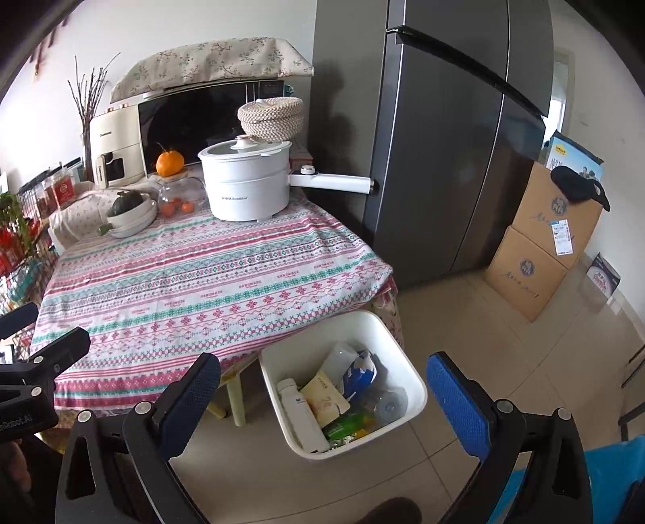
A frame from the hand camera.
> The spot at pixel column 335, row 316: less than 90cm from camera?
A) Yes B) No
A)
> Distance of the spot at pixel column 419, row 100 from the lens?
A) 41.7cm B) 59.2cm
A)
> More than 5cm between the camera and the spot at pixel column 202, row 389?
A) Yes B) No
A)
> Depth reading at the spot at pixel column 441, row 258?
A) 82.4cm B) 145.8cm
A)
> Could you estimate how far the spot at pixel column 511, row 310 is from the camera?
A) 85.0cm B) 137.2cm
A)
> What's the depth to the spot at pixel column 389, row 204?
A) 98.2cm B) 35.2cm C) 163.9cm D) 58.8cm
D)
